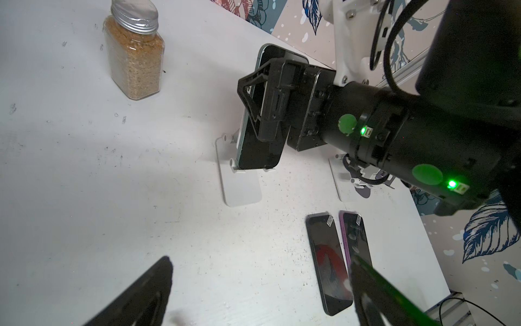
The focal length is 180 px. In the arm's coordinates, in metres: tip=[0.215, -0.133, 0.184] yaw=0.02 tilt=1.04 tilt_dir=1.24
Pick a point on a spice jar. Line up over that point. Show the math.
Spice jar: pixel (132, 56)
Going straight down, the gripper lands at: (186, 263)
Error right in the image: about -0.108 m
Error up in the image: about 0.196 m
Image right, in the arm's axes = (cos(yaw), sin(yaw)) = (cos(0.02), sin(0.02)) = (1.000, 0.020)
Image up, in the arm's axes = (-sin(yaw), cos(yaw)) = (-0.020, 1.000)
Move = error right * image right + error up * image up = -0.108 * (1.000, 0.020) + 0.196 * (-0.020, 1.000) = (-0.112, 0.194) m
Goal = tip + move = (0.215, -0.133) + (-0.112, 0.194) = (0.103, 0.061) m
Length of the move = sqrt((-0.112)^2 + 0.194^2) = 0.224 m
Already lined up (within 0.02 m)? 0.224 >= 0.02, so no
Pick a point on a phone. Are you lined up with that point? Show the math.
Phone: pixel (259, 152)
Going straight down, the gripper lands at: (186, 263)
Error right in the image: about 0.060 m
Error up in the image: about 0.126 m
Image right, in the arm's axes = (cos(yaw), sin(yaw)) = (cos(0.02), sin(0.02)) = (1.000, 0.020)
Image up, in the arm's axes = (-sin(yaw), cos(yaw)) = (-0.020, 1.000)
Move = error right * image right + error up * image up = 0.060 * (1.000, 0.020) + 0.126 * (-0.020, 1.000) = (0.057, 0.127) m
Goal = tip + move = (0.215, -0.133) + (0.057, 0.127) = (0.272, -0.006) m
Length of the move = sqrt(0.057^2 + 0.127^2) = 0.139 m
Lined up (within 0.02 m)? 0.139 >= 0.02, so no
